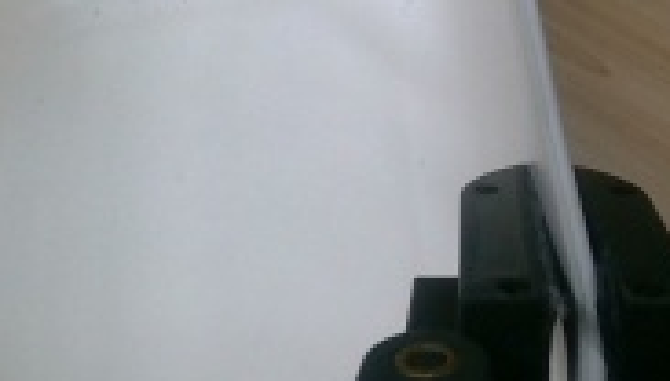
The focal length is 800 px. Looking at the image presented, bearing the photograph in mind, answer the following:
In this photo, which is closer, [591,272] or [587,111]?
[591,272]

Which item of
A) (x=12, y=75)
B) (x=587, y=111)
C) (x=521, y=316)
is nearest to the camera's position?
(x=521, y=316)

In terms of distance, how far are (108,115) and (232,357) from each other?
9.8cm

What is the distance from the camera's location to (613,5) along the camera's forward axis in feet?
0.891

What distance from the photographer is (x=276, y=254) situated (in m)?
0.237

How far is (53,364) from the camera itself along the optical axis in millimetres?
240

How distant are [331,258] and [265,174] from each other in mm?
37

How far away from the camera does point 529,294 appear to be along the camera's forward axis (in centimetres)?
7.5

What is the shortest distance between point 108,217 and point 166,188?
19mm

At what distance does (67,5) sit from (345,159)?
0.124 metres

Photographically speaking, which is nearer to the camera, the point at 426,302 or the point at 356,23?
the point at 426,302

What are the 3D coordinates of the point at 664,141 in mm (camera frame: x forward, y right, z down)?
(241, 105, -16)

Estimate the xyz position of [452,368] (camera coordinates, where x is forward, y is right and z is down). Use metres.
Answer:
(0.070, 0.011, 0.016)

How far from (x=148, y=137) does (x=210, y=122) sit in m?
0.021

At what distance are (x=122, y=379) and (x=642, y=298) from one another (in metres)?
0.187

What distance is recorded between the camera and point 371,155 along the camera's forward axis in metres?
0.243

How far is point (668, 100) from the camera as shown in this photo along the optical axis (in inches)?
9.74

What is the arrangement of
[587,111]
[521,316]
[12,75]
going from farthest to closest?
1. [12,75]
2. [587,111]
3. [521,316]

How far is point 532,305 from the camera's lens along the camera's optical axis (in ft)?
0.244

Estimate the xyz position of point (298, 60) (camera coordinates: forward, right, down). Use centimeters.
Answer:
(26.7, -1.1, -4.3)

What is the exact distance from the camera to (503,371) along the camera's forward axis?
7.6 cm

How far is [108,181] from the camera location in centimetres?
26.4
